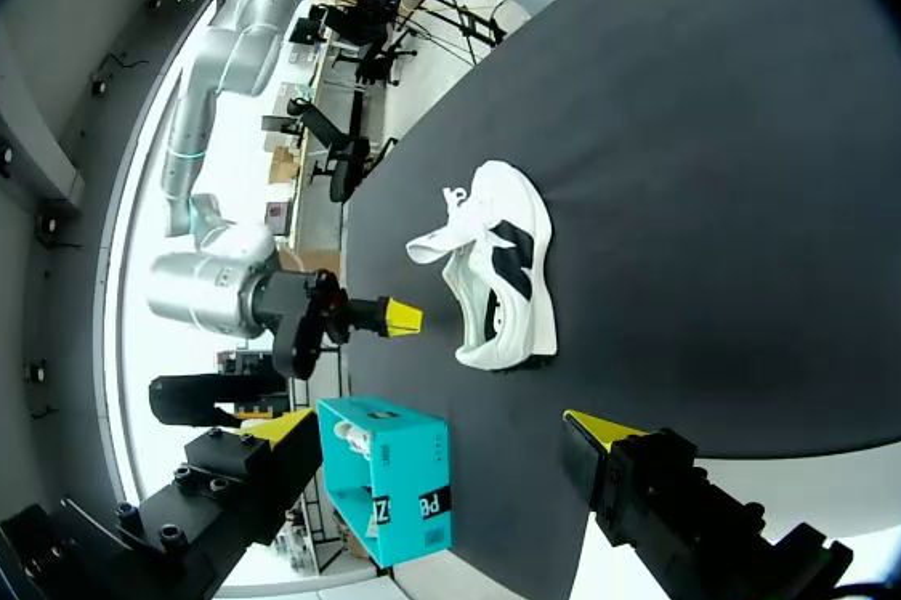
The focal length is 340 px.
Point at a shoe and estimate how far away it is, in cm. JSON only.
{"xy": [496, 236], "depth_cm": 40.7}
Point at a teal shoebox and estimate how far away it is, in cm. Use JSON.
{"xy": [391, 496], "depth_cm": 50.3}
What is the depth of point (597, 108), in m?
0.355
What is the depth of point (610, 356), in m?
0.339
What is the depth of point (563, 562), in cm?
33.3
